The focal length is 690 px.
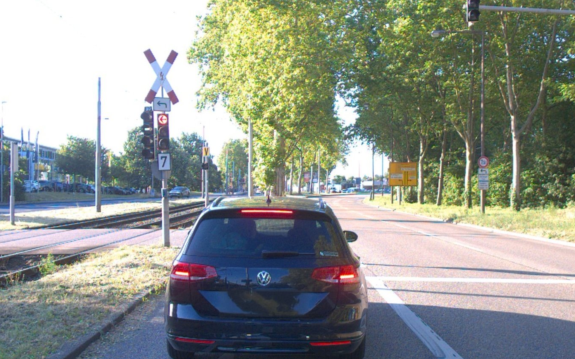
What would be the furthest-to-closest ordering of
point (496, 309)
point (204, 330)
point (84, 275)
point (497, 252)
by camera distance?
point (497, 252), point (84, 275), point (496, 309), point (204, 330)

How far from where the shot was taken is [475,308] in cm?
909

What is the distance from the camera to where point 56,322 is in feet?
23.7

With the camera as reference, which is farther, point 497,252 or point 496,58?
point 496,58

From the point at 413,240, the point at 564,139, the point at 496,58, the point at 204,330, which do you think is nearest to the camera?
the point at 204,330

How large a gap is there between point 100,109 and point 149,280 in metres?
34.6

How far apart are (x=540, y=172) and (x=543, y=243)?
32.4 m

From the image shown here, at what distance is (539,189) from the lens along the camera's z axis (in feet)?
170

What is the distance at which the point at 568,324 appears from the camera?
26.6 feet

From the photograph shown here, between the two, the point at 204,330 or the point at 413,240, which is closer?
the point at 204,330

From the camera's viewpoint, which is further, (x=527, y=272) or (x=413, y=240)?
(x=413, y=240)

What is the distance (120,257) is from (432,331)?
26.2ft

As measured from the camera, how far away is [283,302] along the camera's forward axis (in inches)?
213

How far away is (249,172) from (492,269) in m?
30.3

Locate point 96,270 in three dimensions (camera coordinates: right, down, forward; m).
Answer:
(-3.26, 1.48, 11.73)

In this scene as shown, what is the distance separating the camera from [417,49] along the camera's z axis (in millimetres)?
49107

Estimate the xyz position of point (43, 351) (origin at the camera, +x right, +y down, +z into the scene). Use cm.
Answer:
(-215, 145, 607)

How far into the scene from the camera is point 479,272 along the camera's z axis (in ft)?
43.8

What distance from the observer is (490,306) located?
9.34m

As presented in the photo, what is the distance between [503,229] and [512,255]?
1203cm

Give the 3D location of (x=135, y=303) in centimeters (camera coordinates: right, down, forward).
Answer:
(-191, 149, 867)

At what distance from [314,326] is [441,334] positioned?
2611 mm

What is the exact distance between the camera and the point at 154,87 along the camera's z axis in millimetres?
18228
